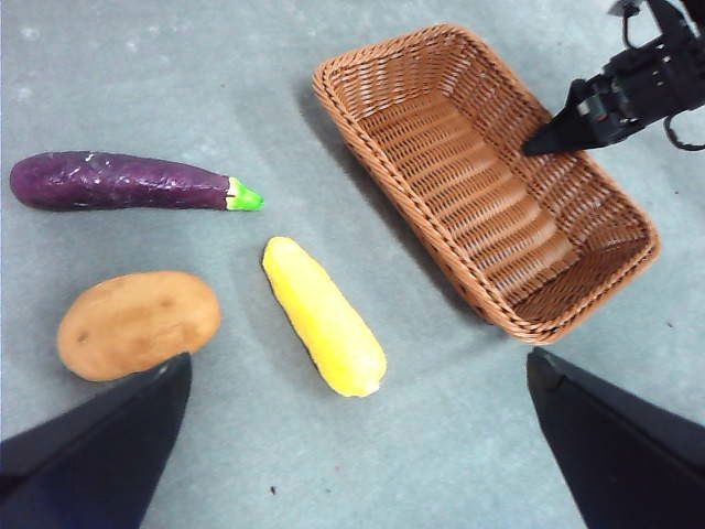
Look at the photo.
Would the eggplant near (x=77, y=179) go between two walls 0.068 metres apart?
Yes.
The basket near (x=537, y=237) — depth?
Somewhere near 0.471 metres.
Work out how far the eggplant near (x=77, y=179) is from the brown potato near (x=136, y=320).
Just about 0.125 metres.
